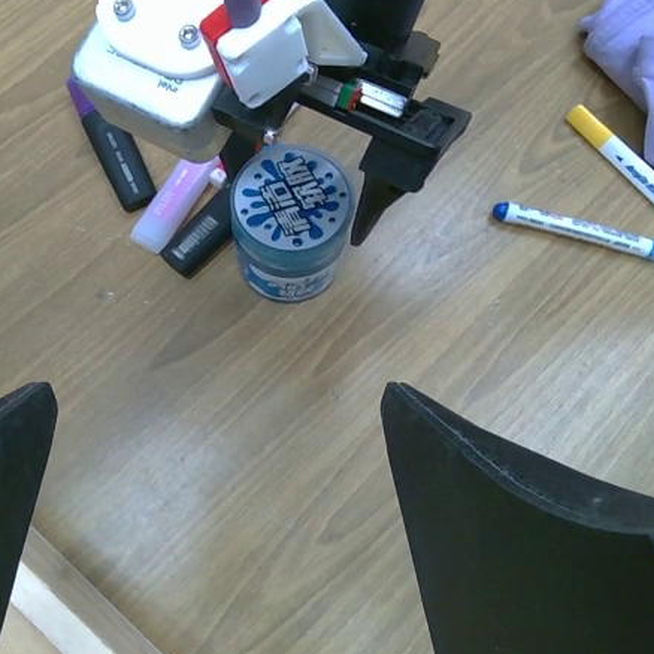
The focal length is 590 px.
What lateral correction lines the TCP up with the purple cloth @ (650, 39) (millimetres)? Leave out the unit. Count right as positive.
259
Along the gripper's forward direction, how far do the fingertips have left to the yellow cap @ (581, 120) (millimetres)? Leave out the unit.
262
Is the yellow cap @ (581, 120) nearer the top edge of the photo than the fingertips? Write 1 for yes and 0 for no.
1
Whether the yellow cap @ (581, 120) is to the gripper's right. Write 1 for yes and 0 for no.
1
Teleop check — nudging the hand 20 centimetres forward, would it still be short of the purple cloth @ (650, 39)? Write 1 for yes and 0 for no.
1
